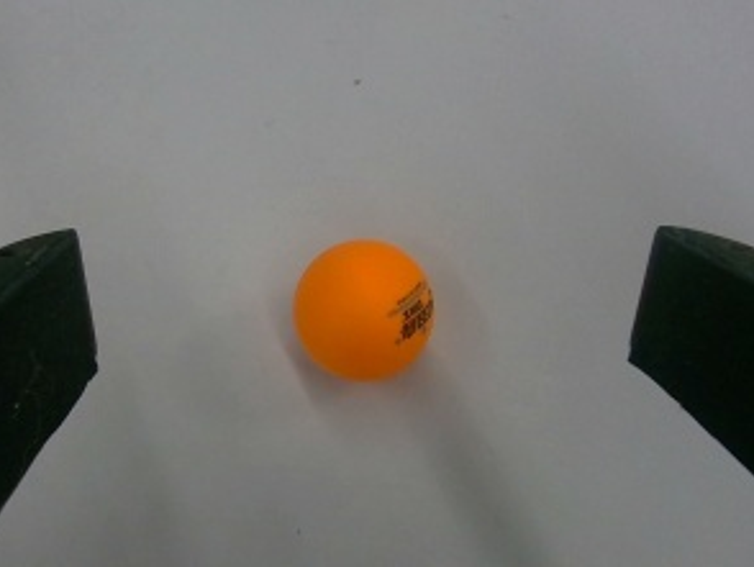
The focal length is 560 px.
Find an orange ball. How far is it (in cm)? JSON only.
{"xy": [365, 306], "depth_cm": 14.3}
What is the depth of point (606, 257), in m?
0.18
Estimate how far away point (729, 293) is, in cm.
7.4
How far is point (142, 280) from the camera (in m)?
0.19
